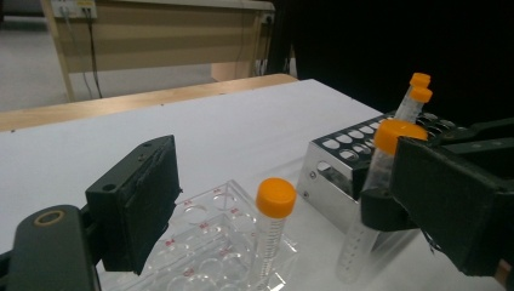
Determine the physical width of the orange cap seen at (275, 199).
2.0 centimetres
Tell me the distance between the camera and the orange cap seen at (275, 199).
1) 7.6 centimetres 2) 24.3 centimetres 3) 13.6 centimetres 4) 4.2 centimetres
3
